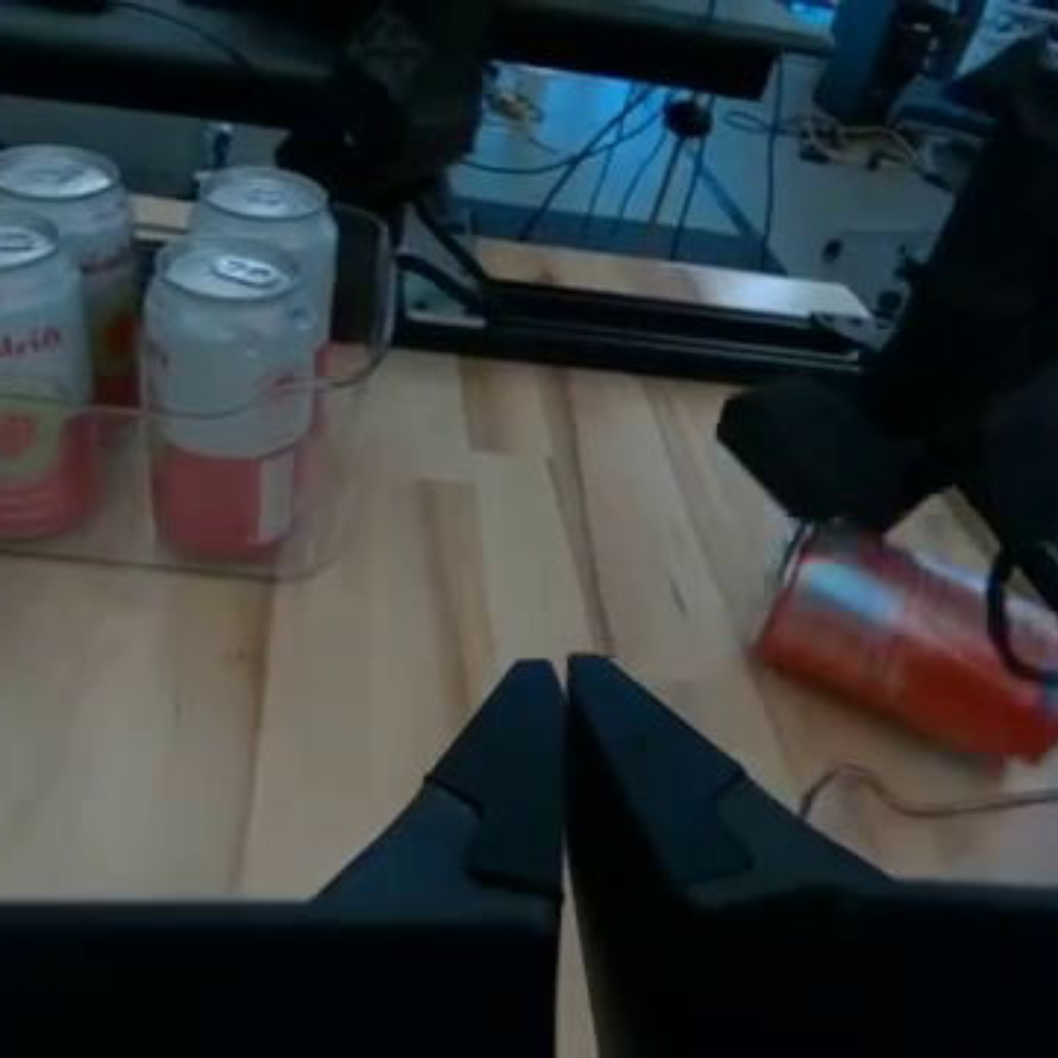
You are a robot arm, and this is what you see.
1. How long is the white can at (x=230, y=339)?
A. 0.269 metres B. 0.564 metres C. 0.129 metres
C.
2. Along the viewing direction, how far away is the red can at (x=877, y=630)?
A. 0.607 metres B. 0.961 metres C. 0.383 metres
C.
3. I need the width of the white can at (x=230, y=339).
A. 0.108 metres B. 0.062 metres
B.
